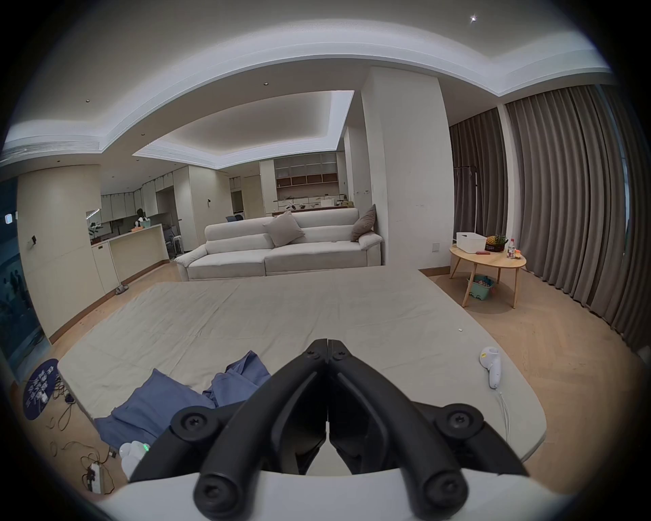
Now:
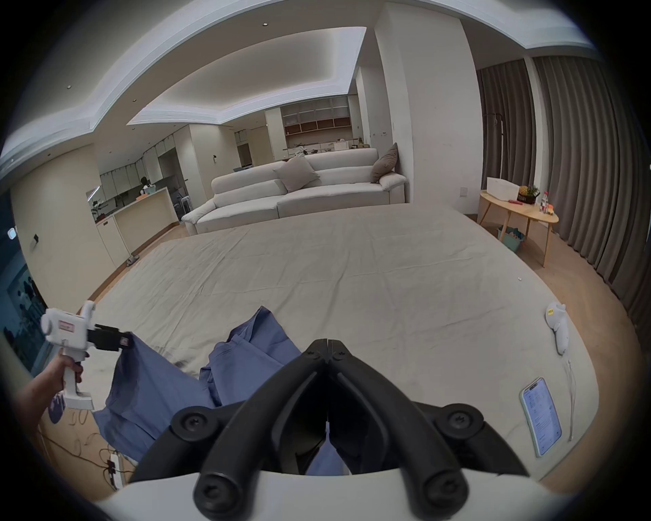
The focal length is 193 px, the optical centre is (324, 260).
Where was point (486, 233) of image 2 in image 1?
[439, 292]
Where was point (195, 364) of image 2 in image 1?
[198, 388]
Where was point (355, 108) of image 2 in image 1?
[342, 165]
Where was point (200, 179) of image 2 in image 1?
[193, 221]
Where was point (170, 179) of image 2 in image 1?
[165, 215]
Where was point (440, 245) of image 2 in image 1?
[394, 305]
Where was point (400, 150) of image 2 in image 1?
[378, 212]
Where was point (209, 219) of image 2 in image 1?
[200, 265]
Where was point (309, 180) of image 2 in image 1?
[294, 237]
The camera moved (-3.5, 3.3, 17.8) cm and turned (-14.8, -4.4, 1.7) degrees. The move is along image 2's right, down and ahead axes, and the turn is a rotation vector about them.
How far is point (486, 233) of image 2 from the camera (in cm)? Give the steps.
In image 1: (439, 292)
Lens distortion: too large to triangulate
Estimated depth ≈ 57.4 cm
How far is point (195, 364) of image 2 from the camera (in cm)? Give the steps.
In image 1: (198, 388)
Lens distortion: too large to triangulate
Estimated depth ≈ 32.0 cm
